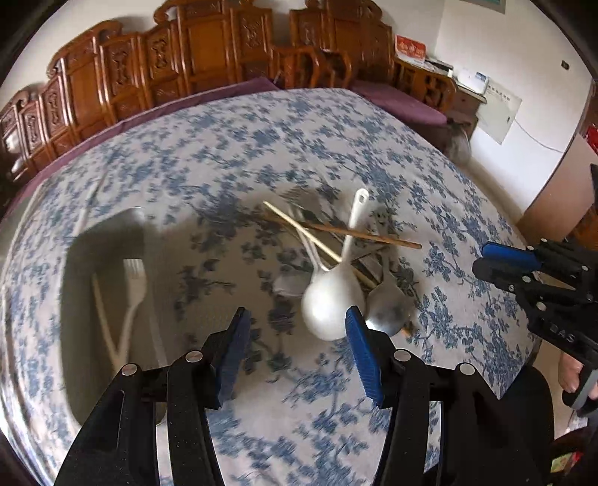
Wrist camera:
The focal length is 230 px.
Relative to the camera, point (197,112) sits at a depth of 45.0 centimeters.
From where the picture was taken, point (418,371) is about 6.6 centimeters away.
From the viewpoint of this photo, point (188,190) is 28.4 centimeters away.
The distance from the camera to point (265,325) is 19.3 centimeters.
